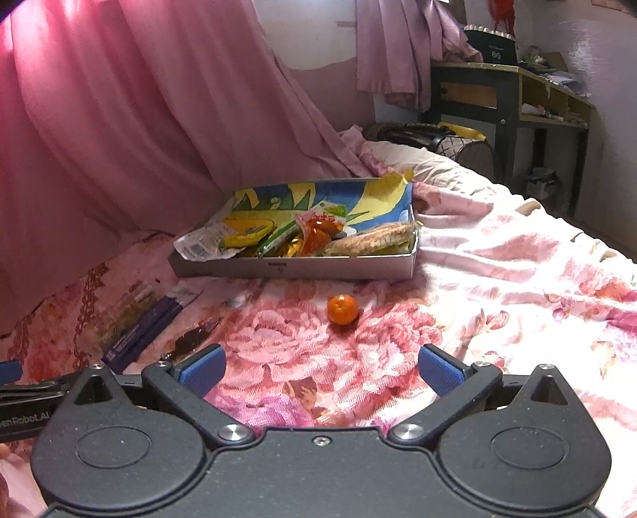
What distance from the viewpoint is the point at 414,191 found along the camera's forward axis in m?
0.469

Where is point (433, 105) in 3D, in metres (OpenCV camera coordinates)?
(0.373, -0.563, 0.827)

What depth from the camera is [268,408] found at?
23.5 centimetres

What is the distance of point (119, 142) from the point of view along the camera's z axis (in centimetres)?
46.2

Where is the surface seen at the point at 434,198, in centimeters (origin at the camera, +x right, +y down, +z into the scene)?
(18.4, -12.4, 44.7)

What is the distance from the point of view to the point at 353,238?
34.6 centimetres

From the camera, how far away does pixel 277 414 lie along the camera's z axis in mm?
230

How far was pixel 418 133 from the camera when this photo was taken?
2.125ft

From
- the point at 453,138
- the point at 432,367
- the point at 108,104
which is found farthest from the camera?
the point at 453,138

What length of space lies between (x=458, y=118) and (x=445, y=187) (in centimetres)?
49.5

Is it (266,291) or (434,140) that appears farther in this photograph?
(434,140)

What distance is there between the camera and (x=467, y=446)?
0.048 meters

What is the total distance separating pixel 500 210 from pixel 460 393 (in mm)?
407

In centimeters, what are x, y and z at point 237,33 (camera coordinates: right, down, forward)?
(-17.5, -50.5, 45.3)

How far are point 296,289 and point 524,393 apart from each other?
317mm

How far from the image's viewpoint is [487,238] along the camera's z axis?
1.258 ft

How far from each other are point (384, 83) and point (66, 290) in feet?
3.069

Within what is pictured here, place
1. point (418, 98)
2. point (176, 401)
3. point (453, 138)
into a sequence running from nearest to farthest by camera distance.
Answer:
1. point (176, 401)
2. point (453, 138)
3. point (418, 98)

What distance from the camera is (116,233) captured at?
0.538 metres

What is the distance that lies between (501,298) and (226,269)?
0.357m

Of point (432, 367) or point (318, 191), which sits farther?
point (318, 191)

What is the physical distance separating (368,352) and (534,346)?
7.26 inches

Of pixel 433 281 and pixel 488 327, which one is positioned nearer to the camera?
pixel 488 327
